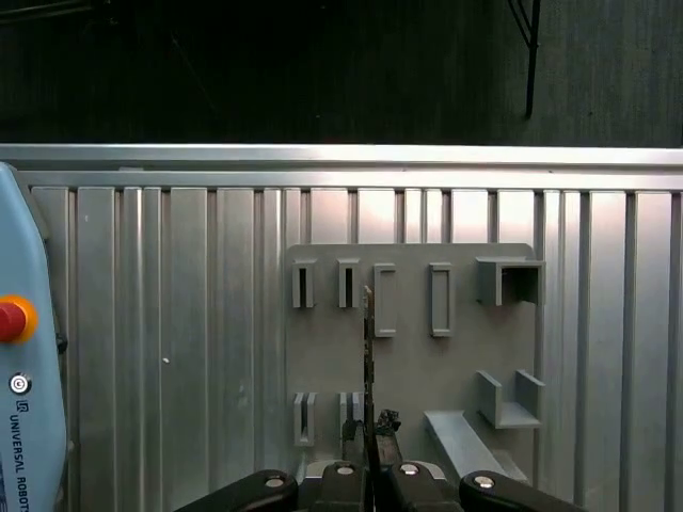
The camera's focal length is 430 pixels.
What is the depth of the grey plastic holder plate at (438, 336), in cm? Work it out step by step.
Actual size: about 20.6 cm
Opposite edges: (286, 360), (533, 360)
Apparent size = 533 - 286 = 247 px
Distance from the camera = focal length * actual size / apparent size = 430 * 20.6 / 247 = 35.9 cm
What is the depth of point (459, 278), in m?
0.352
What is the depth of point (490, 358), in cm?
35.3
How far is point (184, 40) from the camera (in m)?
1.167
